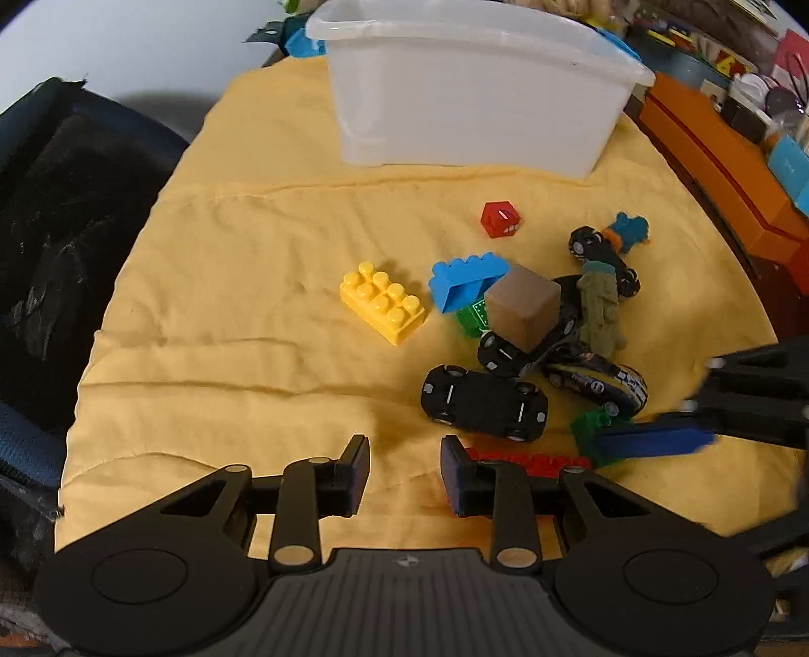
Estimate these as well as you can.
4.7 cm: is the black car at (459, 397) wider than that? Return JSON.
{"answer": false}
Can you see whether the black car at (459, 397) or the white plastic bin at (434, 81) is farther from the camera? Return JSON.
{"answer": "white plastic bin"}
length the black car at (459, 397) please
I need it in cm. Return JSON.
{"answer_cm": 6.6}
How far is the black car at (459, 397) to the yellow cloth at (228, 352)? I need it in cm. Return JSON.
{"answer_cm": 13.4}
